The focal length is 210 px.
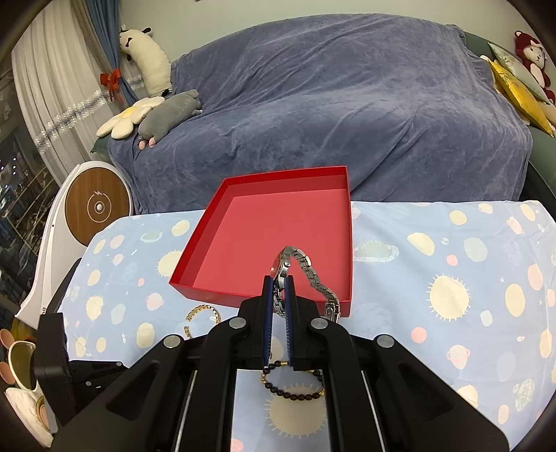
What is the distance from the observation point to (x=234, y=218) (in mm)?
401

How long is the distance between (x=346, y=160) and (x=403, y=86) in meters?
0.530

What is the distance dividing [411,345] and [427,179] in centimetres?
68.6

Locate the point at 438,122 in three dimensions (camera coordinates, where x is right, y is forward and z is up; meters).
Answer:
(0.579, 0.543, 0.372)

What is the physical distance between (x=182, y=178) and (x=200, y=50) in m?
1.003

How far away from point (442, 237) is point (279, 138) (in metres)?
0.648

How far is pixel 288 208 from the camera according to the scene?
38.2 centimetres

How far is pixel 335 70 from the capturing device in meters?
0.827

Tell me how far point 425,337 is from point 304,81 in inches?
43.50

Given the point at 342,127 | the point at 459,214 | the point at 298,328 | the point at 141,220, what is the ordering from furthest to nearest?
the point at 342,127
the point at 141,220
the point at 459,214
the point at 298,328

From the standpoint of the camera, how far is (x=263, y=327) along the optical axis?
3.02 inches

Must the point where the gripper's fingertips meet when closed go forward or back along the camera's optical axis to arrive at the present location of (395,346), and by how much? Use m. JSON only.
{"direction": "back", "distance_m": 0.073}

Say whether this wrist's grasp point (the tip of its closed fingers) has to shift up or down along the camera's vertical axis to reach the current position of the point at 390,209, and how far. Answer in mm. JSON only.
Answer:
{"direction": "up", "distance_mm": 63}

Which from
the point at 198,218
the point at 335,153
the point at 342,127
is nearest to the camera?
the point at 198,218

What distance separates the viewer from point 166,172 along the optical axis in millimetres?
963

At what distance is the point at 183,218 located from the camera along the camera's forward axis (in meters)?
0.449

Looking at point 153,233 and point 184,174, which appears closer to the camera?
point 153,233

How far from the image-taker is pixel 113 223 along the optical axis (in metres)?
0.538

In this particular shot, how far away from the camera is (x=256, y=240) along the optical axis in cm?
35.1

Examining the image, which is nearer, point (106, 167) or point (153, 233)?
point (153, 233)

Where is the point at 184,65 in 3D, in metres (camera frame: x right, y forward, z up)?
(-0.690, 1.126, 1.170)

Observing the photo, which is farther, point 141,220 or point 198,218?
point 141,220

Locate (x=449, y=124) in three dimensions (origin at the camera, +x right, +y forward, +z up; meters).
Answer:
(0.627, 0.527, 0.368)

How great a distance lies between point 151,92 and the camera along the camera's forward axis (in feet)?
4.262

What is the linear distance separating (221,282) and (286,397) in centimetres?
18.9

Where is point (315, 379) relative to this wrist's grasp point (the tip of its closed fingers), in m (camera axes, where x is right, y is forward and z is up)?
(0.039, 0.058, -0.131)

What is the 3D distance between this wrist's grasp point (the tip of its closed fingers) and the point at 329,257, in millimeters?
177
